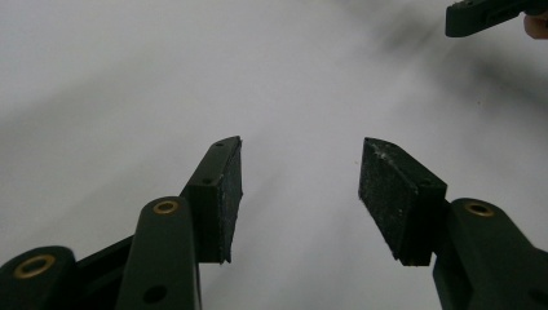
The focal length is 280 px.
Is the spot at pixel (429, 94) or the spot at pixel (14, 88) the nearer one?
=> The spot at pixel (14, 88)
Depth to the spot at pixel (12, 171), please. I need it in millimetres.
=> Approx. 129mm
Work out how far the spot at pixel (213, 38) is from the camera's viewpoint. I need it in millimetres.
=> Approx. 198mm
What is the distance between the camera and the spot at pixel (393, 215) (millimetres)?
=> Approx. 82mm
